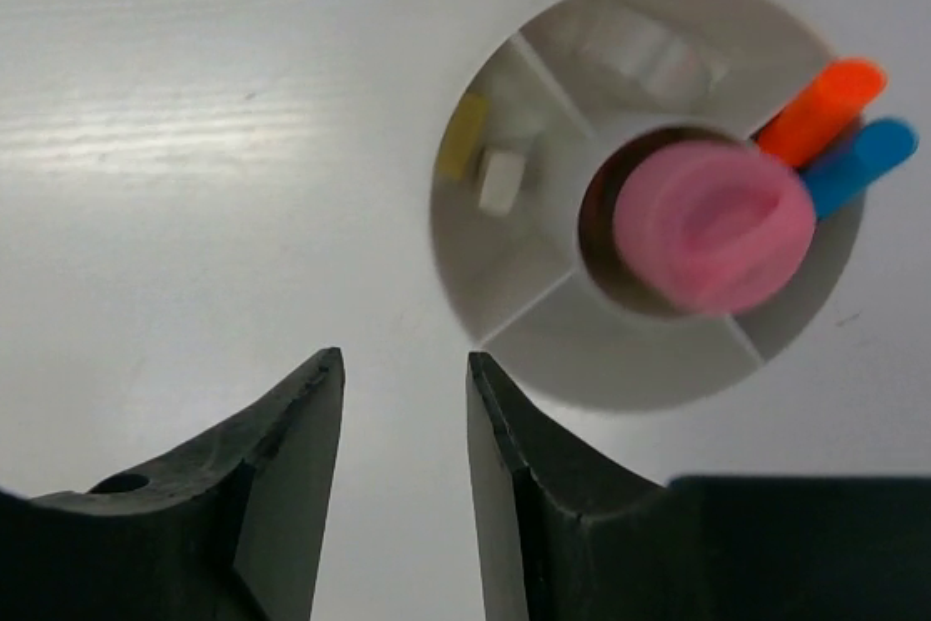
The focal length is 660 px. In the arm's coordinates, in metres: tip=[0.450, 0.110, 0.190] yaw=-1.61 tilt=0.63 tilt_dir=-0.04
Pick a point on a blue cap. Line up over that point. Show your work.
Blue cap: pixel (885, 144)
Spot straight below the gripper: (417, 238)
Offset right in the image ≈ 0.141 m
Offset up in the image ≈ 0.049 m
Image right, in the arm's axes = (cos(yaw), sin(yaw)) = (cos(-1.61), sin(-1.61)) = (-0.039, -0.999)
Image up, in the arm's axes = (-sin(yaw), cos(yaw)) = (0.999, -0.039)
Move = offset right × image right + offset up × image up = 0.141 × (-0.039, -0.999) + 0.049 × (0.999, -0.039) = (0.043, -0.143) m
Goal = tip + move = (0.450, 0.110) + (0.043, -0.143) = (0.493, -0.033) m
Length of the move = √(0.043² + (-0.143)²) = 0.149 m
Lined up already (within 0.02 m)? 0.149 ≥ 0.02, so no
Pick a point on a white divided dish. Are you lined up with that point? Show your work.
White divided dish: pixel (603, 70)
Spot straight below the gripper: (417, 238)
Offset right in the image ≈ 0.063 m
Offset up in the image ≈ 0.071 m
Image right, in the arm's axes = (cos(yaw), sin(yaw)) = (cos(-1.61), sin(-1.61)) = (-0.039, -0.999)
Image up, in the arm's axes = (-sin(yaw), cos(yaw)) = (0.999, -0.039)
Move = offset right × image right + offset up × image up = 0.063 × (-0.039, -0.999) + 0.071 × (0.999, -0.039) = (0.068, -0.066) m
Goal = tip + move = (0.450, 0.110) + (0.068, -0.066) = (0.518, 0.044) m
Length of the move = √(0.068² + (-0.066)²) = 0.095 m
Lined up (within 0.02 m)? 0.095 ≥ 0.02, so no
